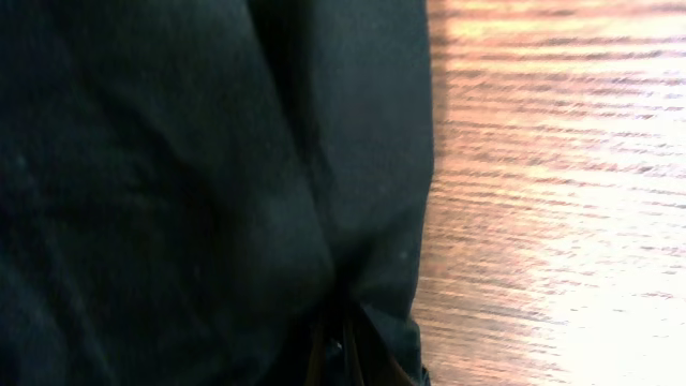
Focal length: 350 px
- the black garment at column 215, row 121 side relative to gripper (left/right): left
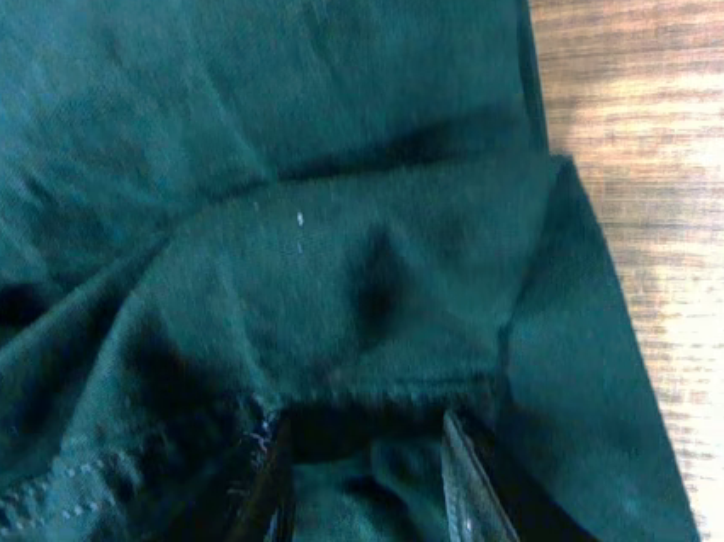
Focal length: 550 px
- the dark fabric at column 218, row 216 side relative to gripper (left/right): left
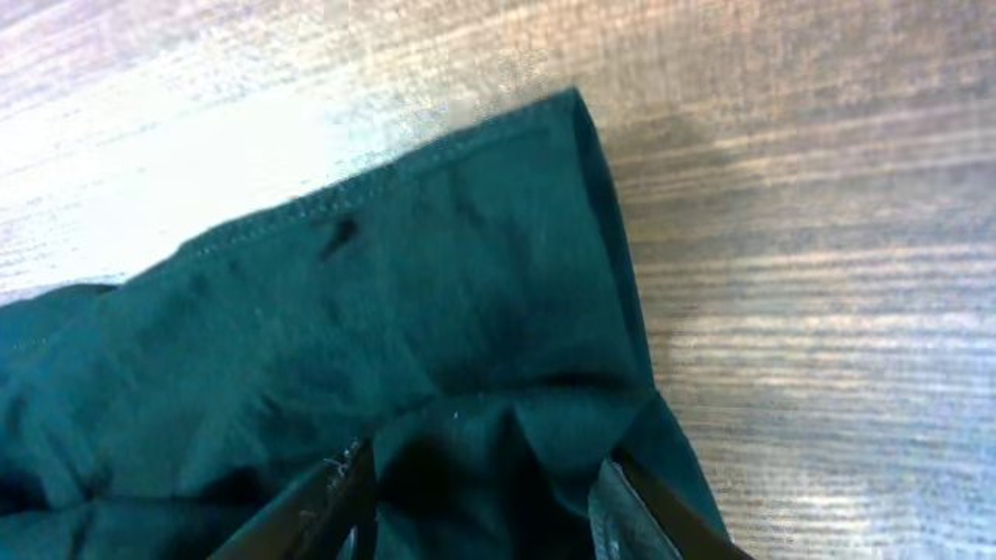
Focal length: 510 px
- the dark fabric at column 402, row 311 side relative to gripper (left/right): left
